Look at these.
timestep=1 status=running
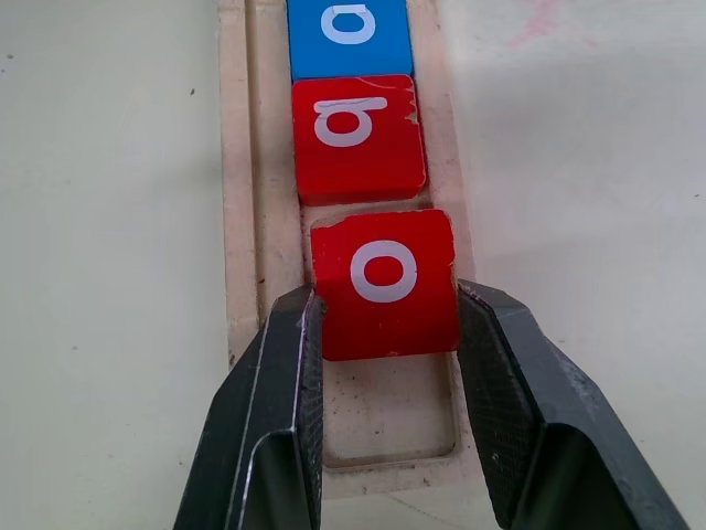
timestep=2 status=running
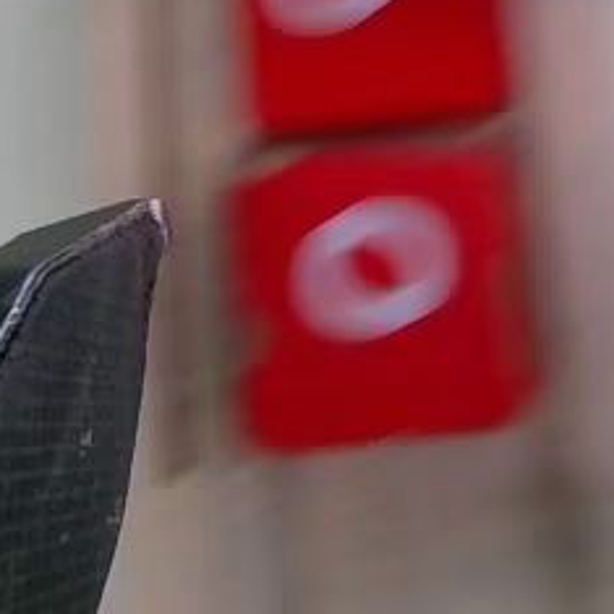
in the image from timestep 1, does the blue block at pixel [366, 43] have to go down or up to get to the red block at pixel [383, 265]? Down
